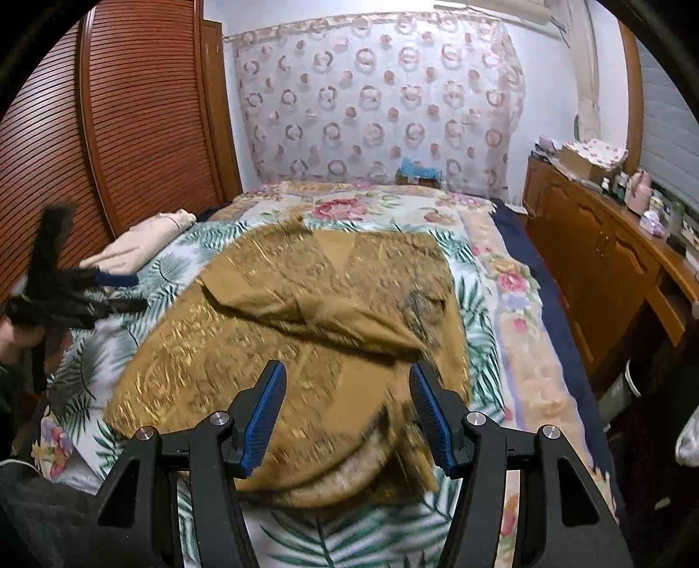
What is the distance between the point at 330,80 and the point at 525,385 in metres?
2.175

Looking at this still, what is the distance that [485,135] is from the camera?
153.7 centimetres

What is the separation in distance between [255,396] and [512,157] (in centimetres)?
224.7

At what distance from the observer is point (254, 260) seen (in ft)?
0.976

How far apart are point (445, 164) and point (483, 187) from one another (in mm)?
349

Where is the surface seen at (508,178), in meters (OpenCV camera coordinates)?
(1.225, -0.917, 1.690)

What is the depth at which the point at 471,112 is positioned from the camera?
1.470 metres

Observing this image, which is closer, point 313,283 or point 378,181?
point 313,283

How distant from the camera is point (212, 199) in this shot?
1291 mm

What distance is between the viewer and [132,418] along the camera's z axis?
15.0 centimetres

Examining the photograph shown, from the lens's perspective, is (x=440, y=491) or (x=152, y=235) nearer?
(x=440, y=491)

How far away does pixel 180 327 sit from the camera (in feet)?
0.728

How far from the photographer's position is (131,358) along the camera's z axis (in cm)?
20.4

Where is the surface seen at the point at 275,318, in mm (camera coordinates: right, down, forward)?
(-62, 17, 225)

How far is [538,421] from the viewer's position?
1.292ft

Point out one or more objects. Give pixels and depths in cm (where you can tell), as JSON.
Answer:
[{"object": "mustard-gold patterned garment", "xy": [306, 328], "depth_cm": 21.4}, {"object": "wooden cabinet", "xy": [612, 262]}, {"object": "bed", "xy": [481, 332], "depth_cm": 23.4}, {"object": "wooden slatted wardrobe", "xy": [131, 131]}, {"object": "patterned curtain", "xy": [376, 101], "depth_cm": 161.5}]

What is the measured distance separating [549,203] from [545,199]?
82 mm

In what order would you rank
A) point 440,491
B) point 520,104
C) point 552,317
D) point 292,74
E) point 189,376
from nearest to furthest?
point 440,491 < point 189,376 < point 552,317 < point 520,104 < point 292,74
